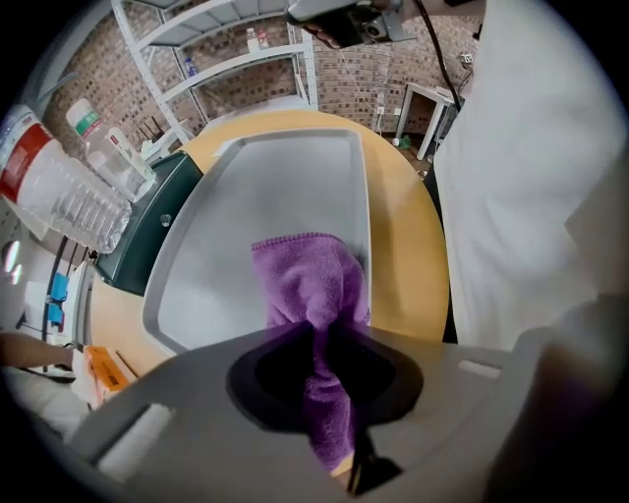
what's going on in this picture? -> a gripper is holding a purple cloth over a grey tray on a round wooden table, with plastic bottles on a dark green box to the left and shelves against a brick-patterned wall behind.
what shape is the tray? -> a rectangle with rounded corners
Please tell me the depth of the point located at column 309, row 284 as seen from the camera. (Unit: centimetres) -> ~10 cm.
